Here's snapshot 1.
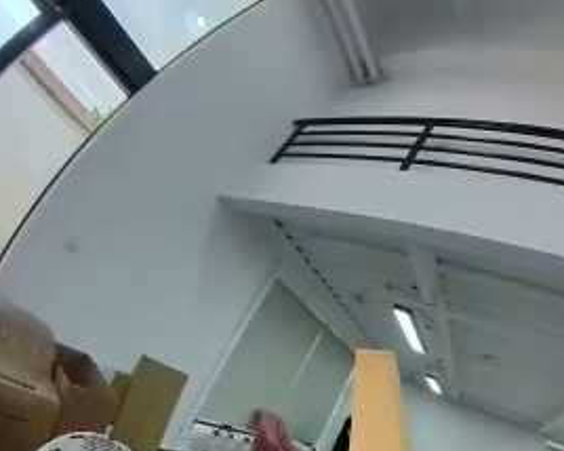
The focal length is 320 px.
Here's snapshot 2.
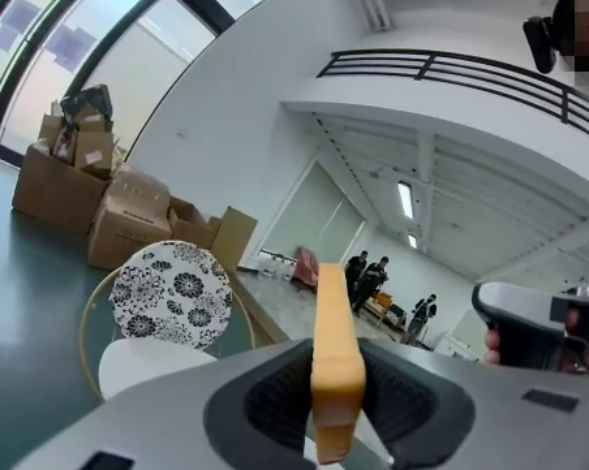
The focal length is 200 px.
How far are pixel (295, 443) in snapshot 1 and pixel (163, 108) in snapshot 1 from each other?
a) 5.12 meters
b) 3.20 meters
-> a)
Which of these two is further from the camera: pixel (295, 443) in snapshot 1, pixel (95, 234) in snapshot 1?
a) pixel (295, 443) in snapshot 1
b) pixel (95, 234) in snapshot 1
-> a)
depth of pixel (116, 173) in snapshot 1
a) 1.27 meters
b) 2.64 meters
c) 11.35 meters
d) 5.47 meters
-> b)
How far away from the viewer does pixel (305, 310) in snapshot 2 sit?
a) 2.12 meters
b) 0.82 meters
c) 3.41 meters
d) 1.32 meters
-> c)
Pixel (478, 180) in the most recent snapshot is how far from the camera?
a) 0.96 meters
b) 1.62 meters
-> b)
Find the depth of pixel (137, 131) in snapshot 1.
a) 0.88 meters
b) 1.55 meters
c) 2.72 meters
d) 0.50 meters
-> c)
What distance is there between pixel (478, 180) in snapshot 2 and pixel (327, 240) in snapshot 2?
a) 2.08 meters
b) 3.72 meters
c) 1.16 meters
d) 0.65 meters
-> b)
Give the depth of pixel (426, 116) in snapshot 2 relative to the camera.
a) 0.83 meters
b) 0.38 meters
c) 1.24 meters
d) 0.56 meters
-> c)
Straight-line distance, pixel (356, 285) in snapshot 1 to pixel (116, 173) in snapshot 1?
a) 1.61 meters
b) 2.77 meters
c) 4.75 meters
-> b)
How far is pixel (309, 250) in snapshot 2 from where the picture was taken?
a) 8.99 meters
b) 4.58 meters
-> b)
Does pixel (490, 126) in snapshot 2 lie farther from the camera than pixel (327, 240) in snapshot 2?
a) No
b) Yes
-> a)
